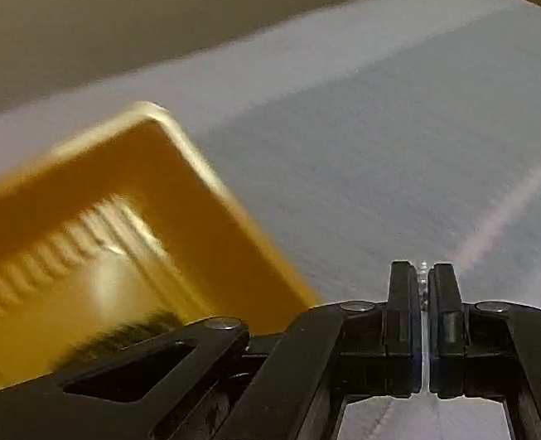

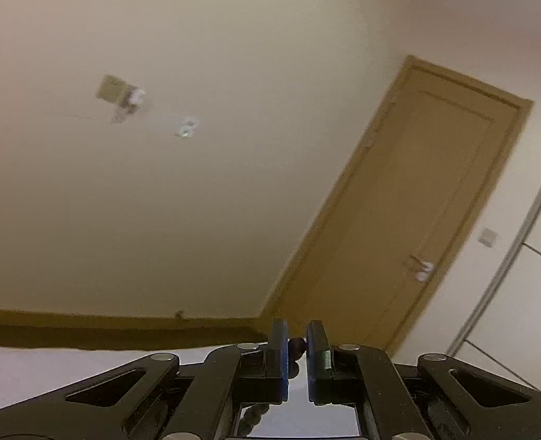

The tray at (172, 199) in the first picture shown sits 18.1 inches from the camera.
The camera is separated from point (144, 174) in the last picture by 61.3 inches.
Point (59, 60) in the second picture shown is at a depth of 43.6 inches.
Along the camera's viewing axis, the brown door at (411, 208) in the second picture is 89.3 inches out.
